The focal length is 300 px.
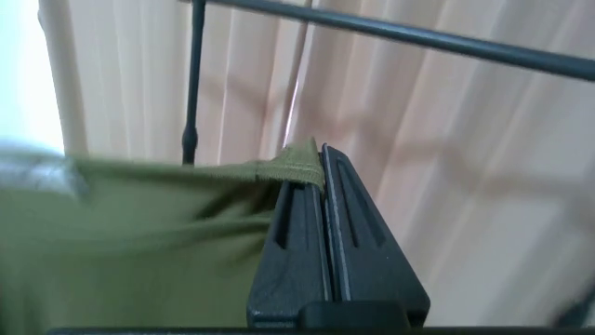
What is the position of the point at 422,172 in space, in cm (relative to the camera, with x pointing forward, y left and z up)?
(71.2, -29.8, -1.3)

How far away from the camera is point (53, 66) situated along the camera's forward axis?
1.206 metres

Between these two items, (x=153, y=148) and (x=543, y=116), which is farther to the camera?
(x=153, y=148)

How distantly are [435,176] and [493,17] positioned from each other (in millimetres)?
335

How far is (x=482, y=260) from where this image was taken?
2.335 feet

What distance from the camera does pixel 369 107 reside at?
0.707 meters

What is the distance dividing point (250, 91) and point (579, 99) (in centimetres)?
72.4

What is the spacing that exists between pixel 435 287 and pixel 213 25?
36.62 inches

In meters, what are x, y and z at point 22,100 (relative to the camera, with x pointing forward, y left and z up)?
(1.340, 1.232, 0.302)

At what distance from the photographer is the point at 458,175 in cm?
68.3

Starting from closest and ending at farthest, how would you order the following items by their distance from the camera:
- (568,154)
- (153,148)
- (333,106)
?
(568,154), (333,106), (153,148)

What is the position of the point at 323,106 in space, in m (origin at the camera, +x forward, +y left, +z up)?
(0.766, -0.071, 0.153)

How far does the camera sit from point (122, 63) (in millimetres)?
1052

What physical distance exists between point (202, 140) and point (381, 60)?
0.629m

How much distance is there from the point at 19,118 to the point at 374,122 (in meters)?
1.625

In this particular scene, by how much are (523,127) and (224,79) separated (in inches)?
29.15

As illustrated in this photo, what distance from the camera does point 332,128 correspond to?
783 mm

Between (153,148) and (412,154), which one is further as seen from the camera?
(153,148)

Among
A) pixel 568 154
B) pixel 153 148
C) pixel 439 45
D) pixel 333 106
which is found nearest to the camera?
pixel 439 45

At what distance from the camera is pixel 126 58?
1030 mm

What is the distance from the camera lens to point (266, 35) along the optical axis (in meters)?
0.793

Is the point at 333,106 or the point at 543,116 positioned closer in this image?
the point at 543,116

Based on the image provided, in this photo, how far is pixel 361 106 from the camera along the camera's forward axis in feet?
2.355
